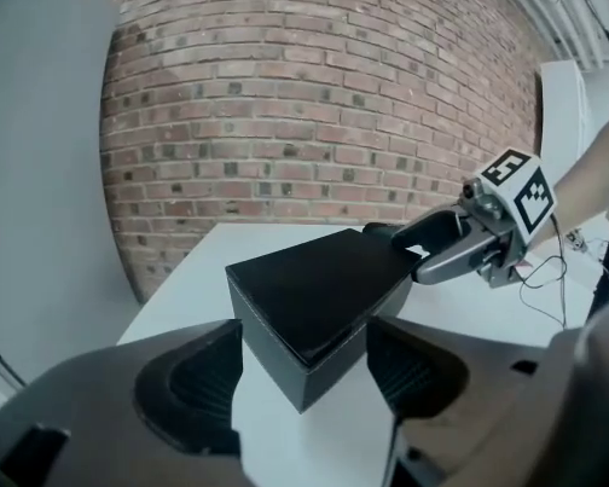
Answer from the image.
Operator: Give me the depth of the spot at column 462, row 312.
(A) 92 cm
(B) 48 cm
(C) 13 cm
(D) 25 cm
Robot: (D) 25 cm
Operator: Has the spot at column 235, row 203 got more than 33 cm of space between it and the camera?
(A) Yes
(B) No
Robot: (A) Yes
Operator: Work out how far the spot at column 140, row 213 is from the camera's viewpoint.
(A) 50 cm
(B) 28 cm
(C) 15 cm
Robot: (A) 50 cm
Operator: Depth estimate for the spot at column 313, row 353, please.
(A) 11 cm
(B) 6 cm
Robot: (A) 11 cm
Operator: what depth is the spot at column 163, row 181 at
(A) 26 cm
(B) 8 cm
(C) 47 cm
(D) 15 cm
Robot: (C) 47 cm
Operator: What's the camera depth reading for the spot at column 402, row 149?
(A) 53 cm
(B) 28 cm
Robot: (A) 53 cm
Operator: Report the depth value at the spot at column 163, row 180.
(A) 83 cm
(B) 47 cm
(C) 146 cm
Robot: (B) 47 cm
